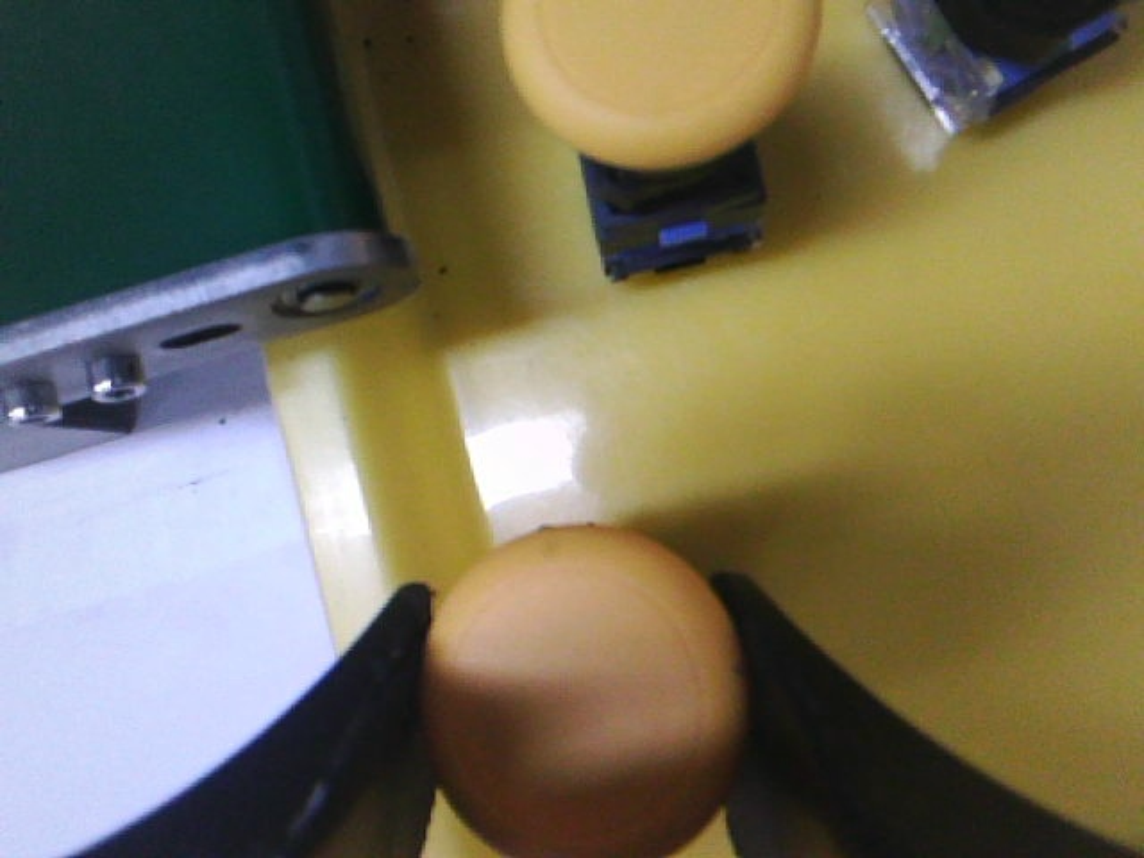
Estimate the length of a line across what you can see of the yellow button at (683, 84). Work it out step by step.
Physical size ≈ 3.4 cm
Edges: (517, 84), (799, 84)
Size in pixels = 799 - 517 = 282 px
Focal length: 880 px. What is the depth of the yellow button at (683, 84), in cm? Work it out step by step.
Depth = focal length × physical size / size in pixels = 880 × 3.4 / 282 = 10.6 cm
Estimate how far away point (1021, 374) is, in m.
0.171
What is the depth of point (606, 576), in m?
0.094
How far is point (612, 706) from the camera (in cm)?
9.1
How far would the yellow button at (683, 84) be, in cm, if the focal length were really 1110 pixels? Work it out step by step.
Depth = focal length × physical size / size in pixels = 1110 × 3.4 / 282 = 13.4 cm
